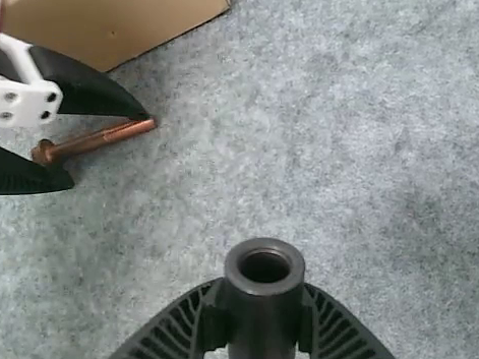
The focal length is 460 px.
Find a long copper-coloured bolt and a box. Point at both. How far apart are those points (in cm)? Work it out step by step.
Long copper-coloured bolt: pixel (48, 154), depth: about 26.8 cm
Box: pixel (102, 19), depth: about 25.8 cm
Difference in the image plane: about 8.2 cm
Depth difference = 26.8 - 25.8 = 1.0 cm
Straight-line distance = sqrt(difference in the image plane^2 + depth difference^2) = sqrt(8.2^2 + 1.0^2) = 8.3 cm
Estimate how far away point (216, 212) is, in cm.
24.3
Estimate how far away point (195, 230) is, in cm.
24.3
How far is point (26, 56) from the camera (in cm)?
21.4
